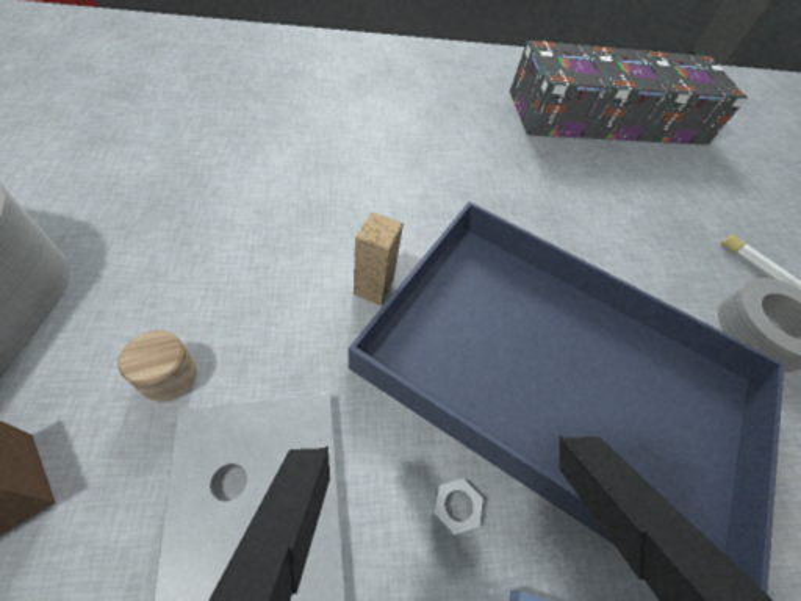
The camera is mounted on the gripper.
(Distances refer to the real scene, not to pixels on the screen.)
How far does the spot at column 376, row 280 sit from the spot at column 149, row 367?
0.111 m.
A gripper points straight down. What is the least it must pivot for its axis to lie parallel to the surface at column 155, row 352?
90 degrees.
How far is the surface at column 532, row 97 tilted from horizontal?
89 degrees.
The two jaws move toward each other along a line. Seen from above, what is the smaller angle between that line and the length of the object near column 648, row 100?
3 degrees.
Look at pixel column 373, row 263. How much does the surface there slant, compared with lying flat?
90 degrees.
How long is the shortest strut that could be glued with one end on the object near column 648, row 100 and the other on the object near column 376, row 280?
0.194 m.
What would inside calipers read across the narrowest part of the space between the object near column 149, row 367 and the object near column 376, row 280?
0.088 m.
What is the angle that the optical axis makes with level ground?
56 degrees.
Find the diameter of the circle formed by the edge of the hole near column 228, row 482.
0.015 m.
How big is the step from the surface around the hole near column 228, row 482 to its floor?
0.008 m.
